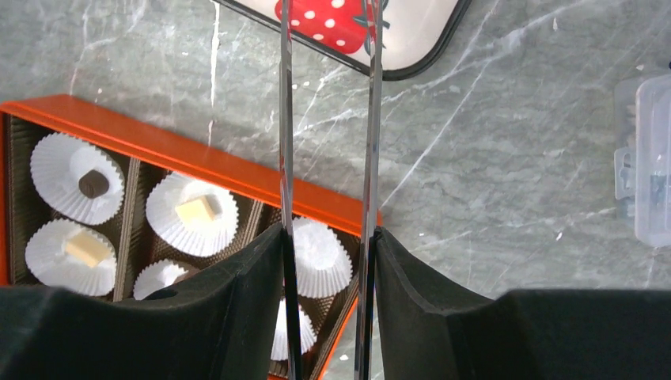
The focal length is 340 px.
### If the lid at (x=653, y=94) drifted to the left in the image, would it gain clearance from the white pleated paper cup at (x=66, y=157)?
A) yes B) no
B

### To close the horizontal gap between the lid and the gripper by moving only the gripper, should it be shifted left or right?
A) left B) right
B

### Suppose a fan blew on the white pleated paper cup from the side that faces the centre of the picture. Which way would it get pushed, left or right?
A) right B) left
B

